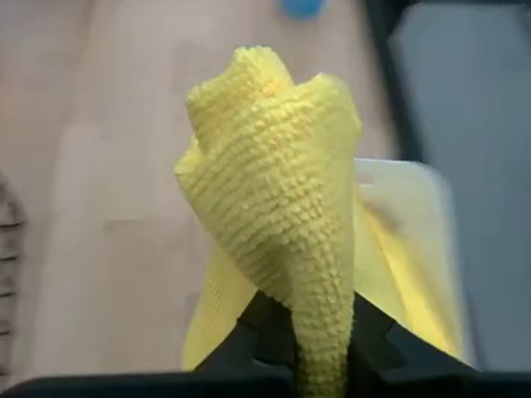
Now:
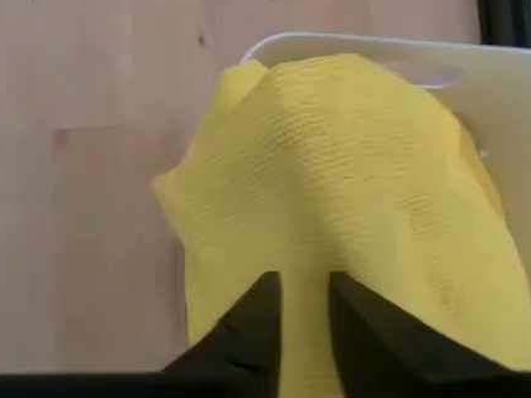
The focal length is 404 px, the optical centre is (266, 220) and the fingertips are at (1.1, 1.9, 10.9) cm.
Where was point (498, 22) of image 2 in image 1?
[405, 145]
